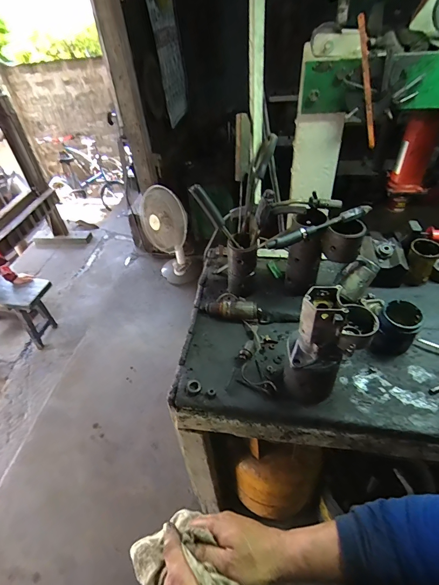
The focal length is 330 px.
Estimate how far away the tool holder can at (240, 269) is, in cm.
91.7
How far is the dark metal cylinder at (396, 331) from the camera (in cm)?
77.9
